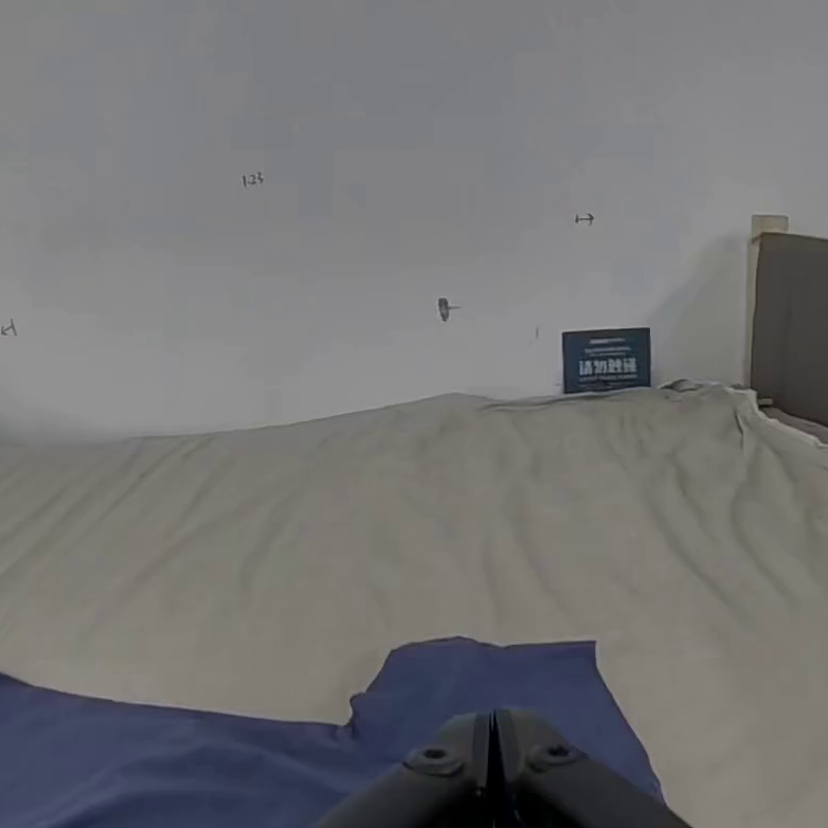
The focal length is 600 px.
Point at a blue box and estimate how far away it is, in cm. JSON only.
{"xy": [604, 361], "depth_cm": 116.9}
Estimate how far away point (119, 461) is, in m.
0.946
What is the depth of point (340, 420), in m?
1.078
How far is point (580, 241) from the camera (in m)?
1.080
